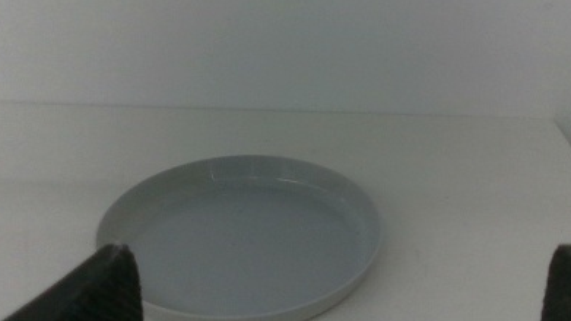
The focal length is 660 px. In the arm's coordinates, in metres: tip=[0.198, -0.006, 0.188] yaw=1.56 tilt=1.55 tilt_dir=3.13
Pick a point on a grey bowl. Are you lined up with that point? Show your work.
Grey bowl: pixel (238, 240)
Spot straight below the gripper: below the picture
Offset right in the picture ≈ -0.052 m
Offset up in the picture ≈ 0.291 m
Picture right, in the arm's axes = (cos(yaw), sin(yaw)) = (cos(1.56), sin(1.56)) = (0.011, 1.000)
Picture up, in the arm's axes = (-sin(yaw), cos(yaw)) = (-1.000, 0.011)
Move = offset right × picture right + offset up × picture up = -0.052 × (0.011, 1.000) + 0.291 × (-1.000, 0.011) = (-0.292, -0.049) m
Goal = tip + move = (0.198, -0.006) + (-0.292, -0.049) = (-0.094, -0.055) m
Length of the move = √((-0.292)² + (-0.049)²) = 0.296 m
Lined up (within 0.02 m)? 0.296 ≥ 0.02, so no
